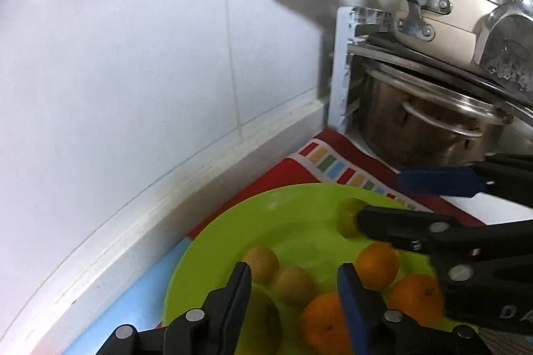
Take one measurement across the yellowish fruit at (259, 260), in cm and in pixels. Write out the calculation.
Real size: about 2.5 cm
Edges: (253, 247), (270, 280)
Size in the image = sqrt((270 - 253)^2 + (280 - 247)^2) = 37 px
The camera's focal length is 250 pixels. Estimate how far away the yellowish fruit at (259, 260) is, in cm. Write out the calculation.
Depth = focal length * real size / size in the image = 250 * 2.5 / 37 = 16.9 cm
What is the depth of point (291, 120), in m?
0.253
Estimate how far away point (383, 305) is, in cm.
8.3
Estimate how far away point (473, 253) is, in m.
0.070
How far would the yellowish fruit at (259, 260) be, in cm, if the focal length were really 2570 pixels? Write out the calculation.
Depth = focal length * real size / size in the image = 2570 * 2.5 / 37 = 173.6 cm
